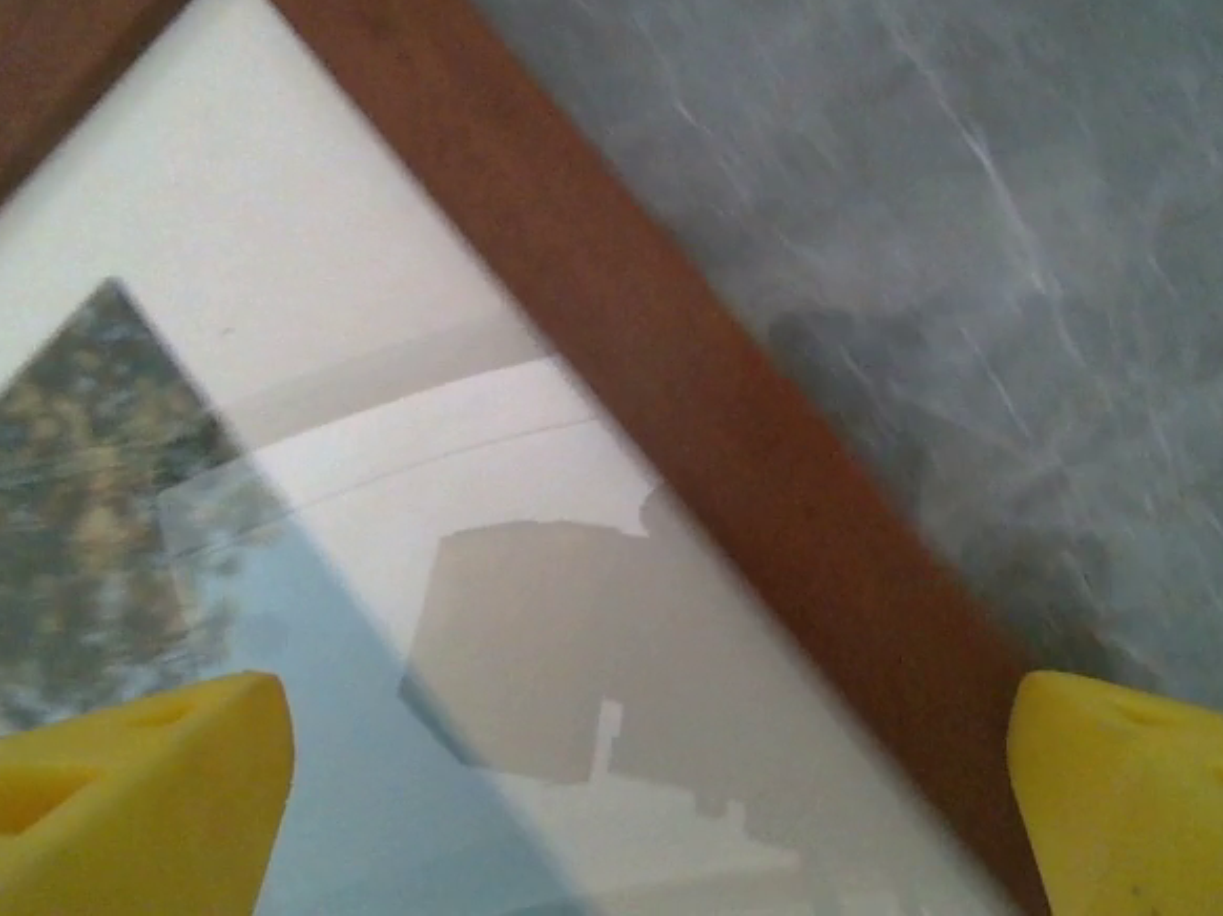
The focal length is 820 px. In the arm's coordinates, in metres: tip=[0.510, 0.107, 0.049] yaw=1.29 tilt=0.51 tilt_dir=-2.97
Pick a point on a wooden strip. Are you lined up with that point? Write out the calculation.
Wooden strip: at (917, 658)
Going straight down, the gripper lands at: (693, 647)
Offset right in the picture ~ 0.031 m
Offset up in the picture ~ 0.001 m
Picture right, in the arm's axes = (cos(yaw), sin(yaw)) = (cos(1.29), sin(1.29)) = (0.277, 0.961)
Picture up, in the arm's axes = (-sin(yaw), cos(yaw)) = (-0.961, 0.277)
Move = offset right * picture right + offset up * picture up = 0.031 * (0.277, 0.961) + 0.001 * (-0.961, 0.277) = (0.008, 0.030) m
Target = tip + move = (0.510, 0.107) + (0.008, 0.030) = (0.518, 0.137) m
Length of the move = sqrt(0.008**2 + 0.030**2) = 0.031 m
Lined up (within 0.02 m)? 0.031 >= 0.02, so no
